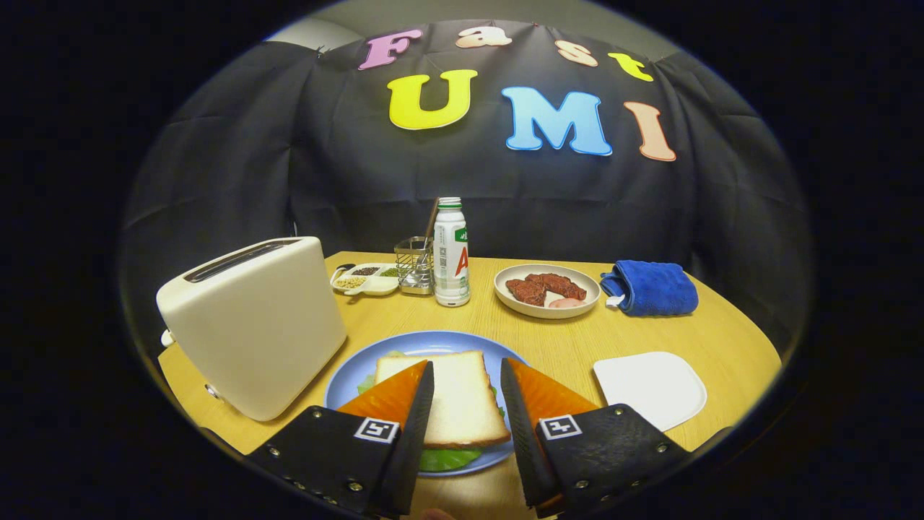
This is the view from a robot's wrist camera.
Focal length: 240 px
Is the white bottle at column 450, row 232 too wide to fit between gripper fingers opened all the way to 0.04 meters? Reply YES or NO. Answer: YES
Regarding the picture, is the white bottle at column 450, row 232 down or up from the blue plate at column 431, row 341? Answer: Up
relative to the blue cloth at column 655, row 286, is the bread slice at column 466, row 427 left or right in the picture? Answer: Left
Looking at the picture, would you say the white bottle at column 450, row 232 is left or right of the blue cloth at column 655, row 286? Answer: Left
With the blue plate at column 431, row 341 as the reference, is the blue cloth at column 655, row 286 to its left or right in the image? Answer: Right
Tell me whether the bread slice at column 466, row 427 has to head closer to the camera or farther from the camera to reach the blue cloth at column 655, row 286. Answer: Farther
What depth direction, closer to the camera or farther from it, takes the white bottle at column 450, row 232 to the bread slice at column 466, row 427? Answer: Closer
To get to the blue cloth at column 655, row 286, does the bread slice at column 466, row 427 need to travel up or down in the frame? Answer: Up
